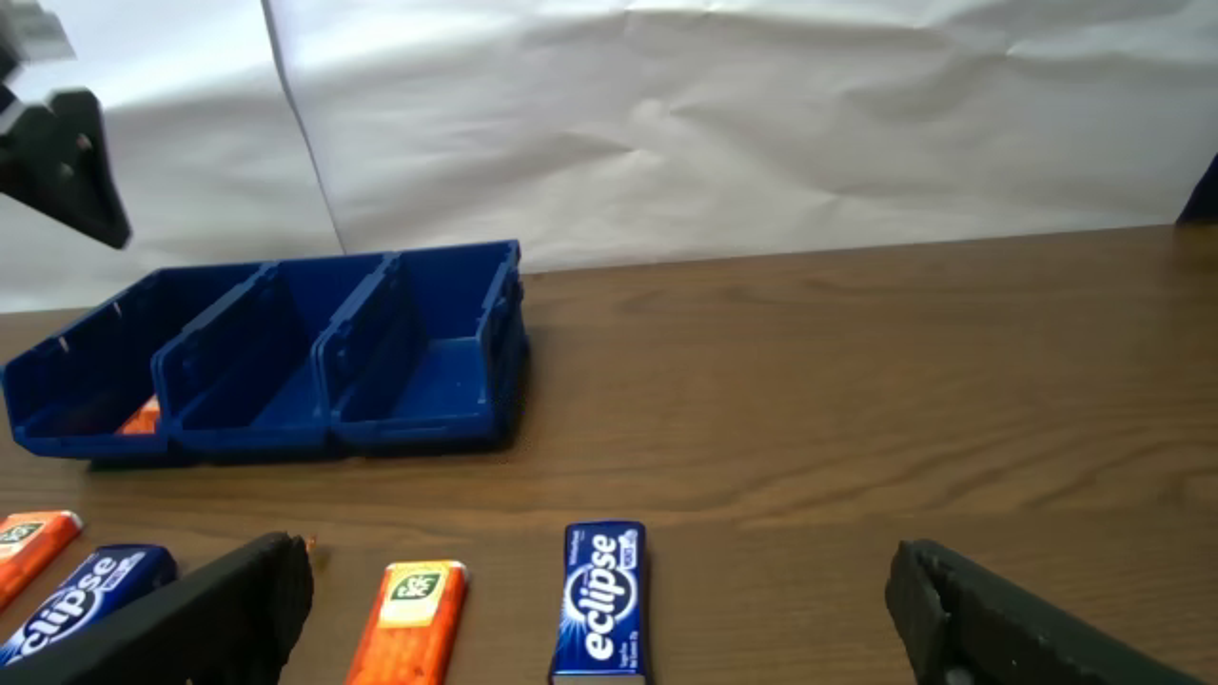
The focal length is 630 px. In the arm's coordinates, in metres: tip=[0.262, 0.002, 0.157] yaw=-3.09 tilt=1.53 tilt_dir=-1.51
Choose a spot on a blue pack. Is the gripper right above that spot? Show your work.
Blue pack: at (602, 628)
Spot straight below the gripper: below the image
Offset right in the image ≈ -0.018 m
Offset up in the image ≈ 0.088 m
Image right, in the arm's axes = (cos(yaw), sin(yaw)) = (cos(-3.09), sin(-3.09)) = (-0.999, -0.052)
Image up, in the arm's axes = (-sin(yaw), cos(yaw)) = (0.052, -0.999)
Move = offset right · image right + offset up · image up = -0.018 · (-0.999, -0.052) + 0.088 · (0.052, -0.999) = (0.023, -0.087) m
New position = tip + move = (0.262, 0.002) + (0.023, -0.087) = (0.285, -0.085) m
Distance to move = √(0.023² + (-0.087)²) = 0.090 m
Lined up (within 0.02 m)? 0.090 ≥ 0.02, so no
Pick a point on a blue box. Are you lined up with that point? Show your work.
Blue box: at (349, 352)
Spot straight below the gripper: below the image
Offset right in the image ≈ -0.179 m
Offset up in the image ≈ 0.261 m
Image right, in the arm's axes = (cos(yaw), sin(yaw)) = (cos(-3.09), sin(-3.09)) = (-0.999, -0.052)
Image up, in the arm's axes = (-sin(yaw), cos(yaw)) = (0.052, -0.999)
Move = offset right · image right + offset up · image up = -0.179 · (-0.999, -0.052) + 0.261 · (0.052, -0.999) = (0.192, -0.251) m
New position = tip + move = (0.262, 0.002) + (0.192, -0.251) = (0.454, -0.249) m
Distance to move = √(0.192² + (-0.251)²) = 0.316 m
Lined up (within 0.02 m)? 0.316 ≥ 0.02, so no
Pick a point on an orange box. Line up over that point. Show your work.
Orange box: at (408, 638)
Spot straight below the gripper: below the image
Offset right in the image ≈ -0.102 m
Offset up in the image ≈ 0.091 m
Image right, in the arm's axes = (cos(yaw), sin(yaw)) = (cos(-3.09), sin(-3.09)) = (-0.999, -0.052)
Image up, in the arm's axes = (-sin(yaw), cos(yaw)) = (0.052, -0.999)
Move = offset right · image right + offset up · image up = -0.102 · (-0.999, -0.052) + 0.091 · (0.052, -0.999) = (0.107, -0.086) m
New position = tip + move = (0.262, 0.002) + (0.107, -0.086) = (0.369, -0.084) m
Distance to move = √(0.107² + (-0.086)²) = 0.137 m
Lined up before moving (within 0.02 m)? 0.137 ≥ 0.02, so no
